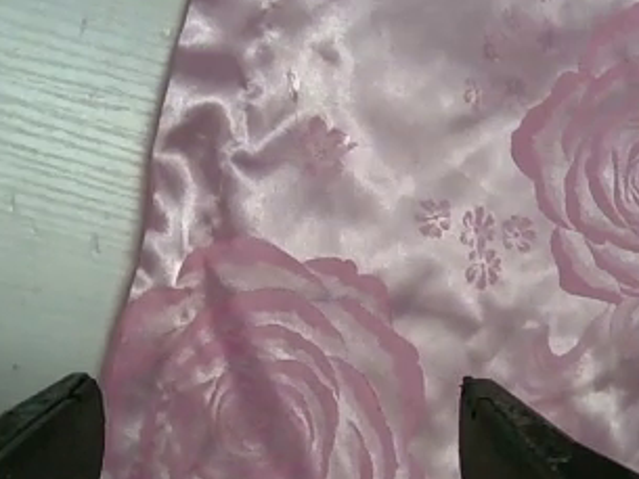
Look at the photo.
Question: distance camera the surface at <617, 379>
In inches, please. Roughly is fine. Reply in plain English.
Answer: The surface at <617, 379> has a depth from the camera of 15 inches.

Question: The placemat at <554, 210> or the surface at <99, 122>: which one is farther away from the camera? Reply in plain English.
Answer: Of the placemat at <554, 210> and the surface at <99, 122>, the camera is farther from the placemat at <554, 210>.

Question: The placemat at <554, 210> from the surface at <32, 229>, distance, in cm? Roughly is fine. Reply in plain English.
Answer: Taking depth into account, the placemat at <554, 210> and the surface at <32, 229> are 22 centimetres apart.

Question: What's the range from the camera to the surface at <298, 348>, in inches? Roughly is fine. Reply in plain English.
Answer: The surface at <298, 348> has a depth from the camera of 13 inches.

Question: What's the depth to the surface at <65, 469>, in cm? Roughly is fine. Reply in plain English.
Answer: In camera coordinates, the surface at <65, 469> has a depth of 13 centimetres.

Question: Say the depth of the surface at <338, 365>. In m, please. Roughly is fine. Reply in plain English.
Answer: From the lens, the surface at <338, 365> is about 0.33 metres away.

